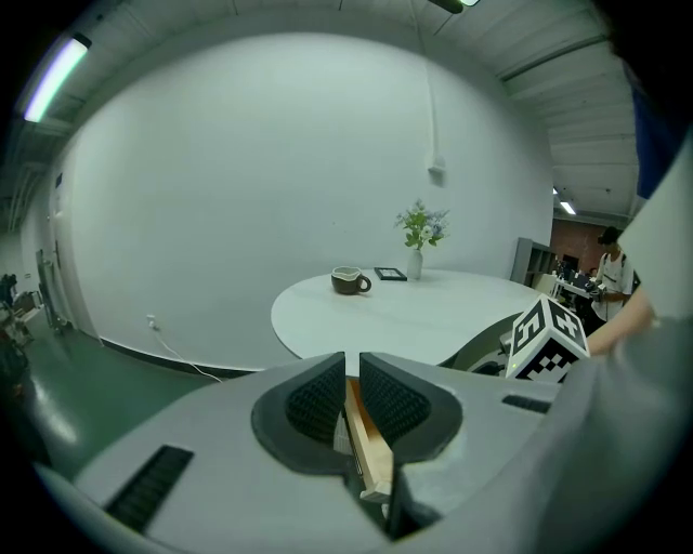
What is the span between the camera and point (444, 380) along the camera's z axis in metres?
0.062

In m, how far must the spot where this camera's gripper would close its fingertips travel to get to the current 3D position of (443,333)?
0.293

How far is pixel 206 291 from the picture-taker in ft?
2.277

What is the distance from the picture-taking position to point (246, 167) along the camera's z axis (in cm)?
57.9

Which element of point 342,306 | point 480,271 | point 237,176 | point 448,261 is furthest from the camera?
point 480,271

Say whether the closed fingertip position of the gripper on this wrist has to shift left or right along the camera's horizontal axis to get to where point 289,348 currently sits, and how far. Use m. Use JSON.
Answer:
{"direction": "left", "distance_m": 0.113}

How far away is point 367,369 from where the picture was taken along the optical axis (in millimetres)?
97

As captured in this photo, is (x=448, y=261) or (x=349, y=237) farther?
(x=448, y=261)

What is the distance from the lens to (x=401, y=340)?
0.300 metres

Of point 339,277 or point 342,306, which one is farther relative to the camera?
point 339,277

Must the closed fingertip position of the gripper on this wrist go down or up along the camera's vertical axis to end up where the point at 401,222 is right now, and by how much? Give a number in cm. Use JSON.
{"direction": "up", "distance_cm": 26.0}

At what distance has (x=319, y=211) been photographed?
699 mm

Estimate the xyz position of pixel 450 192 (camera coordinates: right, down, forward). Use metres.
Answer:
(0.581, -0.475, 0.785)

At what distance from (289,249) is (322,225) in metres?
0.185

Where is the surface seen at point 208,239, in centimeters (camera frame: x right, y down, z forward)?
(-67.3, -17.0, 63.1)

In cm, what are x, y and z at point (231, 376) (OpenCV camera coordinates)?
(-78.7, 67.6, 84.8)

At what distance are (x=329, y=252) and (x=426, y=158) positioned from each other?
28.17 inches

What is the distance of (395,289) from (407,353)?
31.6 cm

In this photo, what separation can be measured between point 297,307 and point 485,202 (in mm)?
1268

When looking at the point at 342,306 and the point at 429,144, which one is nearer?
the point at 342,306

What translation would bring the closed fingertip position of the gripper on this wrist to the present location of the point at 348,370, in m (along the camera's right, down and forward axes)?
(-0.010, 0.092, 0.117)

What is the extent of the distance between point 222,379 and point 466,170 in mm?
2053

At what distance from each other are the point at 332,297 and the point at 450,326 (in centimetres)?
32.6

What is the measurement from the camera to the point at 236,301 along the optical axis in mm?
741

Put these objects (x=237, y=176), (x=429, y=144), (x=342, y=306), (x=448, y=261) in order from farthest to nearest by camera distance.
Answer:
(x=448, y=261), (x=429, y=144), (x=237, y=176), (x=342, y=306)

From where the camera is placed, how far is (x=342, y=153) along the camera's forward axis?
64.0cm

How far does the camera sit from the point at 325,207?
699 mm
